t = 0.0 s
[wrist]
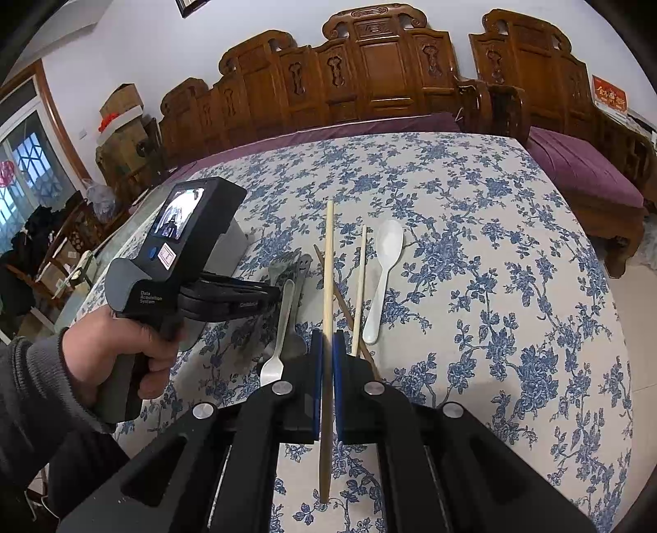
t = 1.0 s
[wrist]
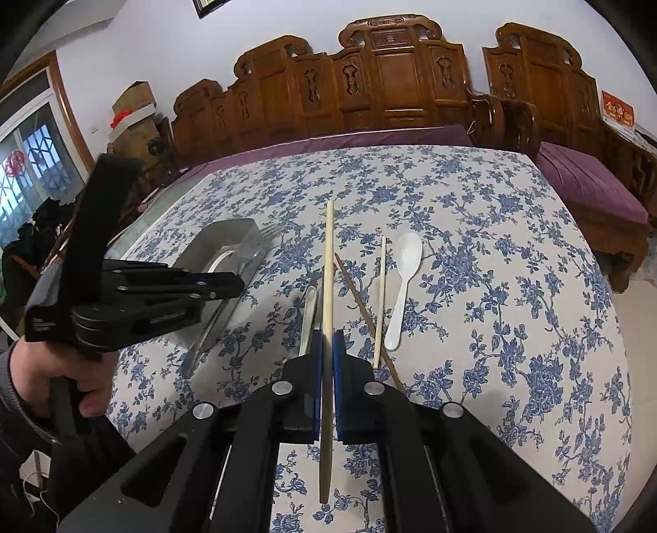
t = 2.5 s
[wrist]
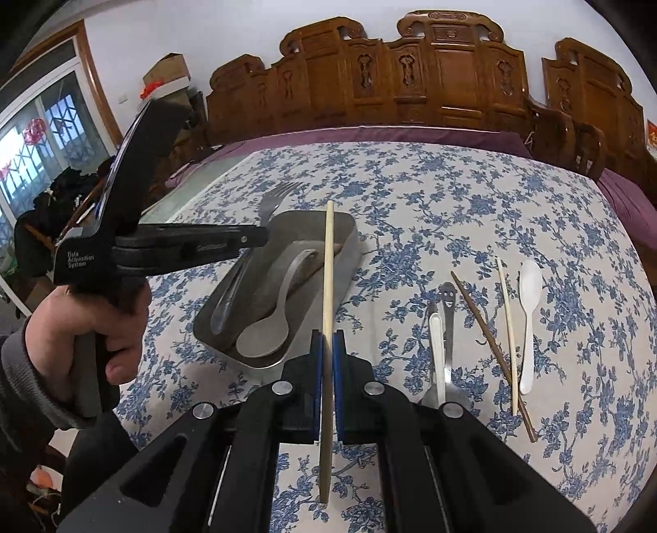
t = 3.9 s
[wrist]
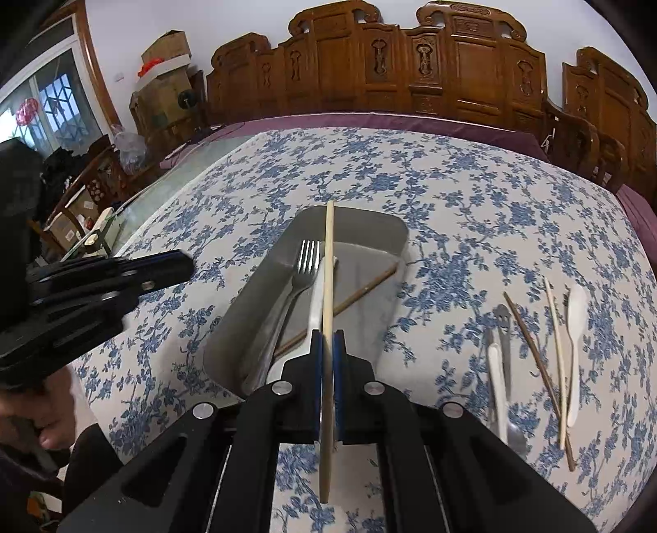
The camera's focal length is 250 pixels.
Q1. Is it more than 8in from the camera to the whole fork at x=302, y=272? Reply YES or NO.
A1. YES.

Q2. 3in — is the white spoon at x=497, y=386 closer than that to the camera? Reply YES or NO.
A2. NO.

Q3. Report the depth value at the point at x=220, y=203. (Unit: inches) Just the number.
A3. 17.1

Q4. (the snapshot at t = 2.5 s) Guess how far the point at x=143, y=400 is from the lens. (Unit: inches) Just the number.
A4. 9.3

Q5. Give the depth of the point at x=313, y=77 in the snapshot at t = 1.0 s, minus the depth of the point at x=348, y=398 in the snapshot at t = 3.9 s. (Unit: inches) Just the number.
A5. 38.4

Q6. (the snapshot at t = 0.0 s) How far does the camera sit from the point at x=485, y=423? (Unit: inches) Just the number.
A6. 5.8

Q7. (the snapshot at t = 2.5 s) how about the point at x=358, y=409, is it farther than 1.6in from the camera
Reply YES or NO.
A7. YES.

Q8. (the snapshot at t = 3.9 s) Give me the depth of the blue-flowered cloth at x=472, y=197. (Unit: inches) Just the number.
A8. 12.9

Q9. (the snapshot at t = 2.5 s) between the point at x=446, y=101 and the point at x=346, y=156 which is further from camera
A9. point at x=446, y=101

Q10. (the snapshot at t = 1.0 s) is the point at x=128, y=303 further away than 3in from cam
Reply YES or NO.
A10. YES.

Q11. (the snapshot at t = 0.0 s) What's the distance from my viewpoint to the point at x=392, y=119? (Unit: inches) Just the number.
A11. 39.4

